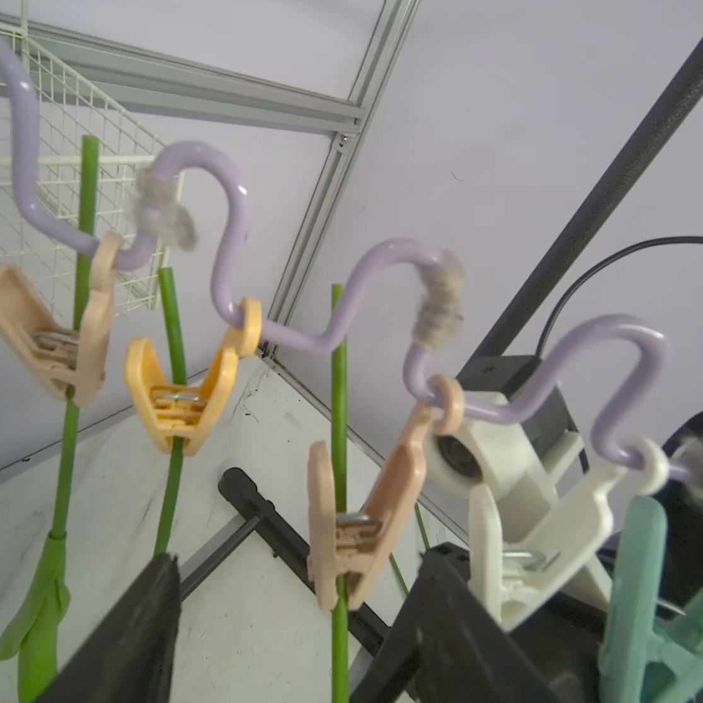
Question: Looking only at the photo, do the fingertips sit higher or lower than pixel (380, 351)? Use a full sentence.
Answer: In the photo, the fingertips appear lower than pixel (380, 351).

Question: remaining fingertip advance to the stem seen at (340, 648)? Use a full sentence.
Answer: The approach-axis offset between the TCP and the stem seen at (340, 648) is 0.011 m.

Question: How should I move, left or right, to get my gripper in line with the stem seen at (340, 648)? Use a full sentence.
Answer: With the gripper as reference, the stem seen at (340, 648) sits to the right.

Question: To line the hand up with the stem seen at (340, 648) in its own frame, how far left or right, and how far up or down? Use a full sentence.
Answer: In the gripper frame, pointing the fingers straight at the stem seen at (340, 648) calls for a shift of 0.011 m to the right and 0.045 m down.

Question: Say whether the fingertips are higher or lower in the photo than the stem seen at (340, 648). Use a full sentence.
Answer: The fingertips are higher in the photo.

